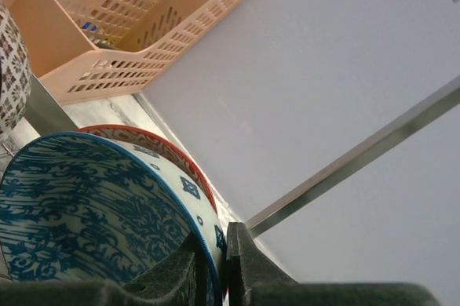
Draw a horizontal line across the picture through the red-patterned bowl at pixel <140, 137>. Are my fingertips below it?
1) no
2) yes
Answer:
2
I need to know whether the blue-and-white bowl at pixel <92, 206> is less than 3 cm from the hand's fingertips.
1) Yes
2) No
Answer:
2
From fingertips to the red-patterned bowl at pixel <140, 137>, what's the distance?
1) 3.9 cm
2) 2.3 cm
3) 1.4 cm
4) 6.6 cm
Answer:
4
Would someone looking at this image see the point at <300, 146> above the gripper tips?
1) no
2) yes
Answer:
2
